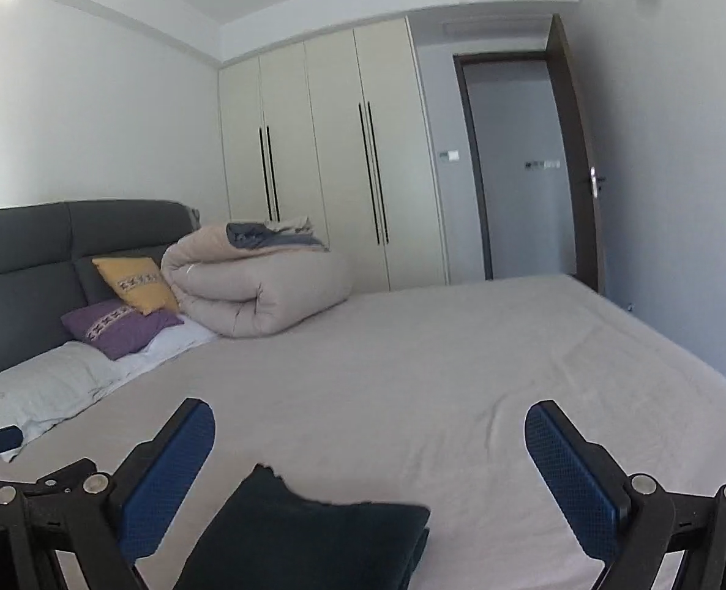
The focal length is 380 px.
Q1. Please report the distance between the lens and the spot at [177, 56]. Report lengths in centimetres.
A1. approx. 182.9 cm

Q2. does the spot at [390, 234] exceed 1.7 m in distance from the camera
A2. yes

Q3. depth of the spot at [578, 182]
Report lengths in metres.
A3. approx. 1.987 m

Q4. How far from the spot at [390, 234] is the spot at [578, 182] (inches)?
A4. approx. 49.4 in

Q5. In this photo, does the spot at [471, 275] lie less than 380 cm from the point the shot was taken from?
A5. yes

